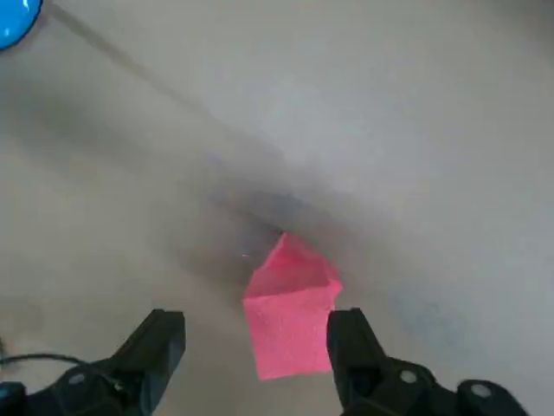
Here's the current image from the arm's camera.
I want to know how far the red block at (290, 303) is from the camera. Measure in millimeters.
=> Roughly 217 millimeters from the viewpoint.
What's the range from the camera to pixel (387, 328), in millimeters?
=> Estimated at 348 millimeters.
Is pixel (249, 41) more than 200 millimeters from where the picture was taken? Answer yes or no.
=> Yes
How far is it from the red block at (290, 303) over to pixel (387, 328), in millimeters?
=> It comes to 179 millimeters.
